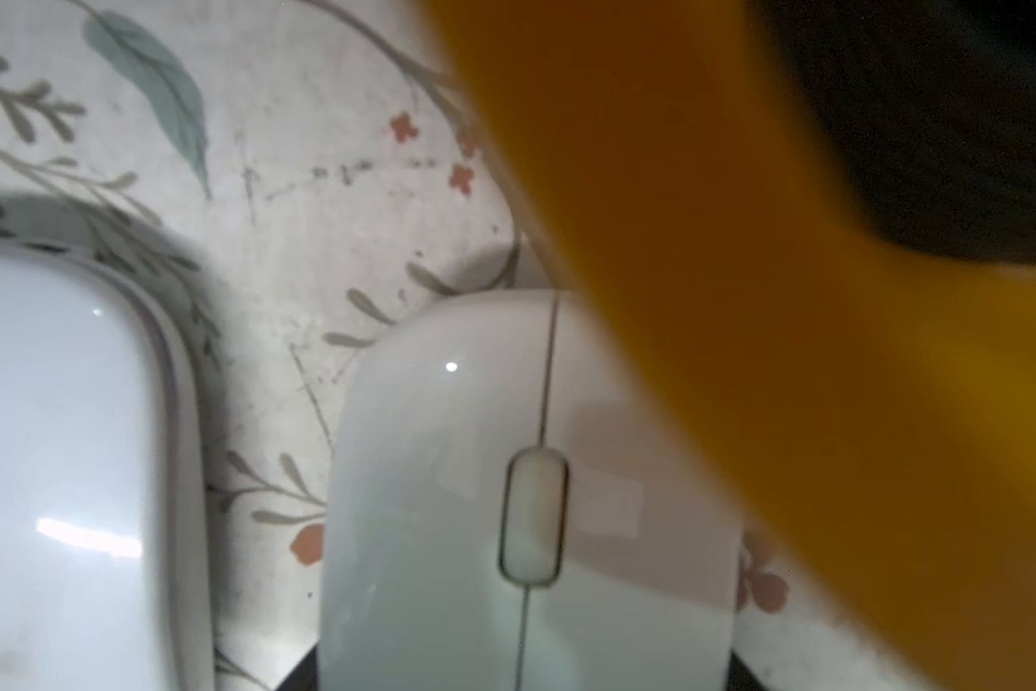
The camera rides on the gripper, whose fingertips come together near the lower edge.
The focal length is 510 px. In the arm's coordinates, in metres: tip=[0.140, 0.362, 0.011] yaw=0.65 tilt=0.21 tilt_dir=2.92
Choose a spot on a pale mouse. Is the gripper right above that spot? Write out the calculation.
Pale mouse: pixel (528, 554)
Spot straight below the gripper: (531, 634)
Offset right in the picture ≈ 0.002 m
Offset up in the picture ≈ 0.036 m
Picture right, in the arm's axes = (cos(yaw), sin(yaw)) = (cos(0.65), sin(0.65)) = (0.796, 0.605)
Picture up, in the arm's axes = (-sin(yaw), cos(yaw)) = (-0.605, 0.796)
Move = offset right × picture right + offset up × picture up = 0.002 × (0.796, 0.605) + 0.036 × (-0.605, 0.796) = (-0.020, 0.030) m
Target = tip + move = (0.140, 0.362) + (-0.020, 0.030) = (0.120, 0.392) m
Length of the move = √((-0.020)² + 0.030²) = 0.036 m
Lined up (within 0.02 m)? 0.036 ≥ 0.02, so no
